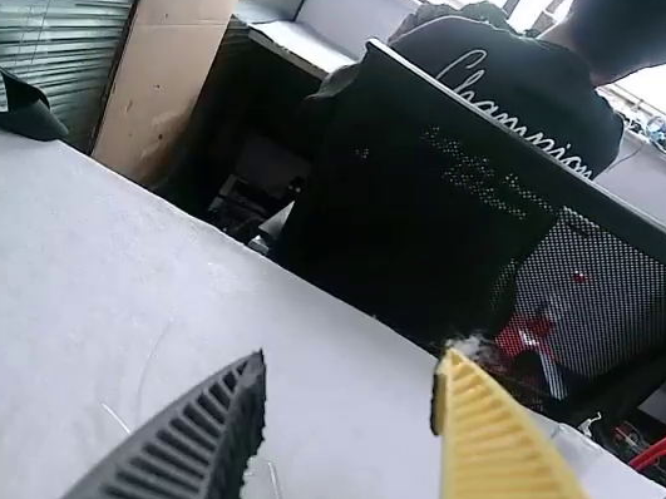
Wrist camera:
### Under 54 inches from the camera, the spot at column 428, row 319? True or false?
True

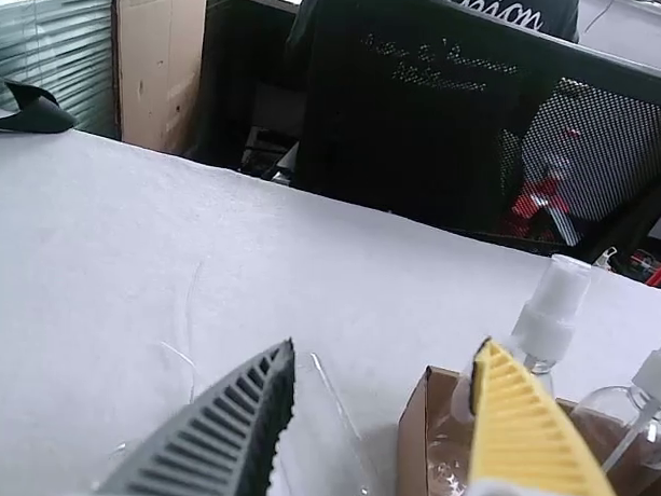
### Under 13 inches from the camera, the spot at column 222, row 191? True or false?
False

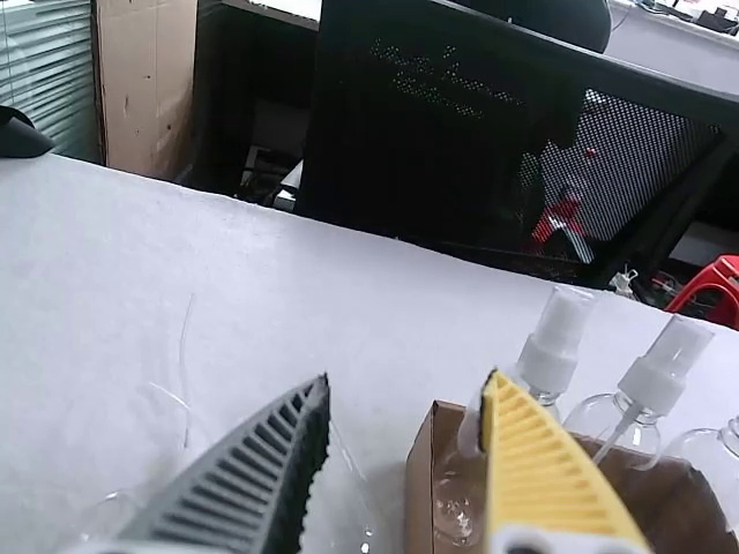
### Under 40 inches from the camera, the spot at column 732, row 84? True or false?
False

